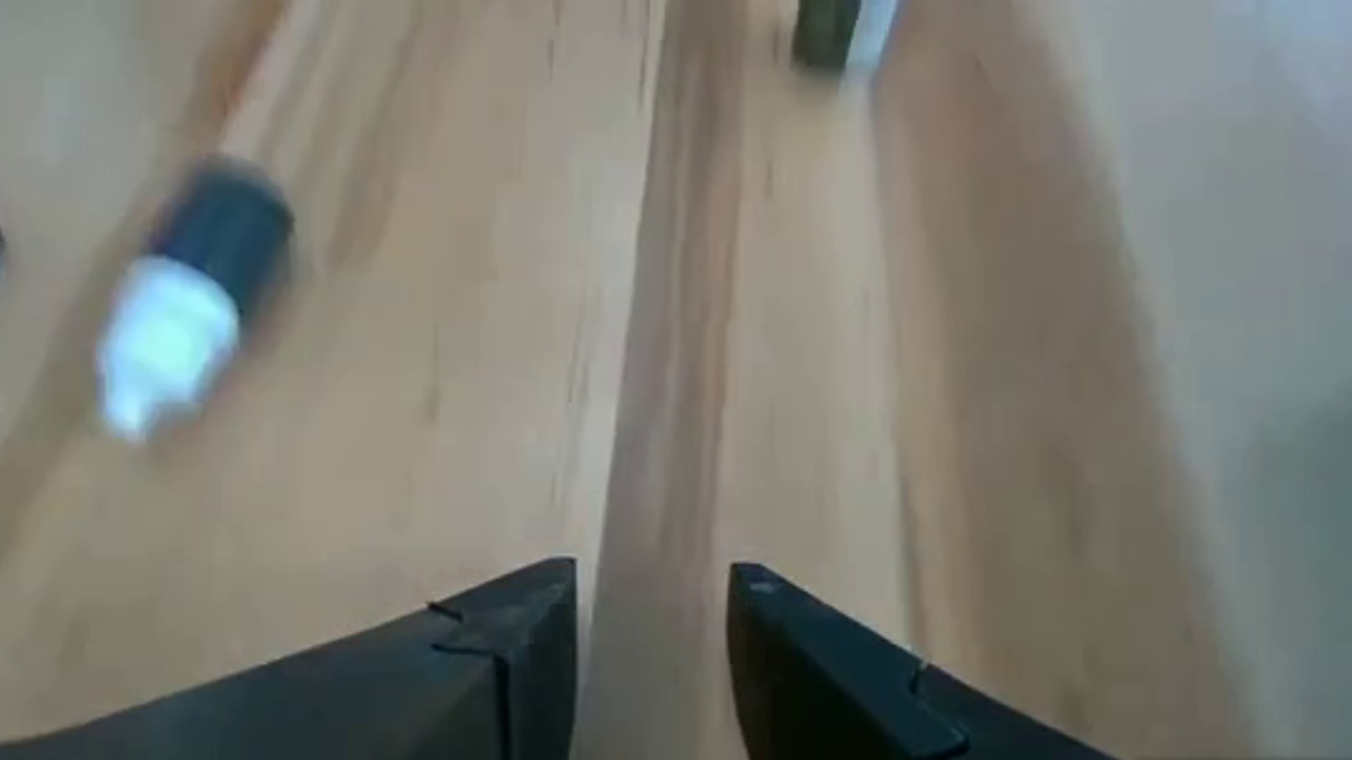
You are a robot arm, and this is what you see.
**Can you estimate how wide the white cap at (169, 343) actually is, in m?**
0.018 m.

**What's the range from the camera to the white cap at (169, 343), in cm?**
12.9 cm.

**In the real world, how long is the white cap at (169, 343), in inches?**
1.2 in.

